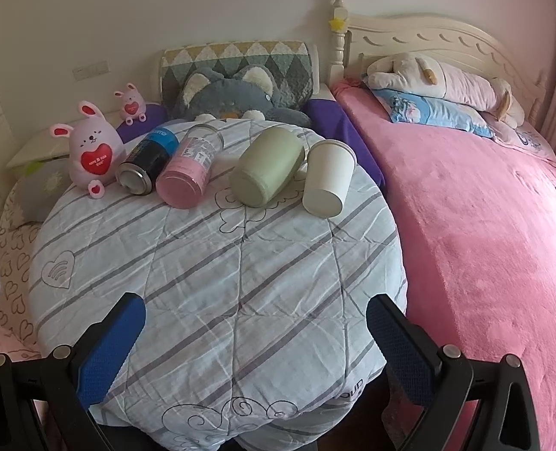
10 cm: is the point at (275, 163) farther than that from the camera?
Yes.
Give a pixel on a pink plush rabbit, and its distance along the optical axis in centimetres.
(92, 155), 34.1 cm
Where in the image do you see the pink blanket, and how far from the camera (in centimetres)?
(474, 228), 54.9 cm
